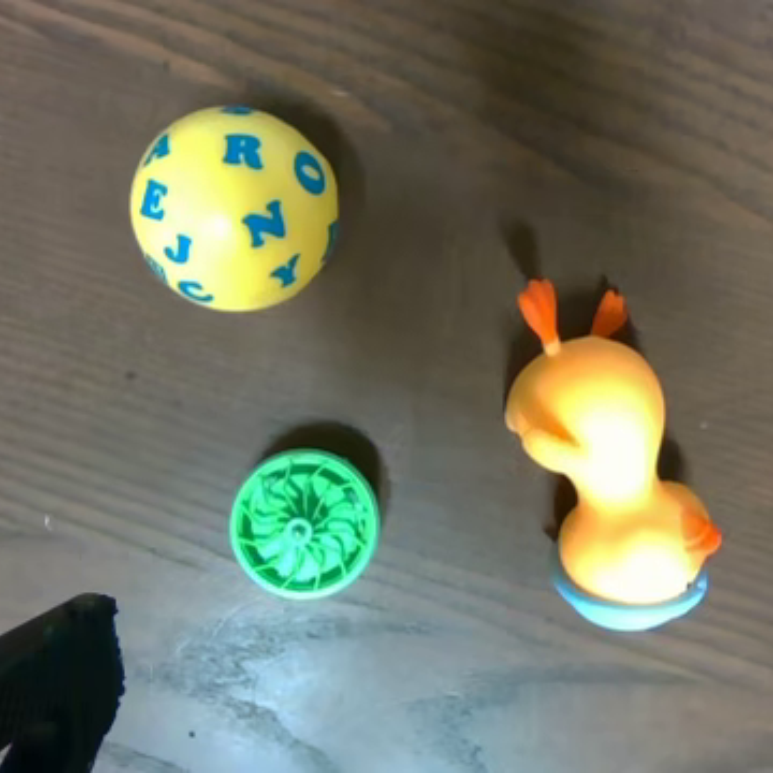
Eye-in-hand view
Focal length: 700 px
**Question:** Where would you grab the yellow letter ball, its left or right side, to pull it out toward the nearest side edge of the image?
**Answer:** left

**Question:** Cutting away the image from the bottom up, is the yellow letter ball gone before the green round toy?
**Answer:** no

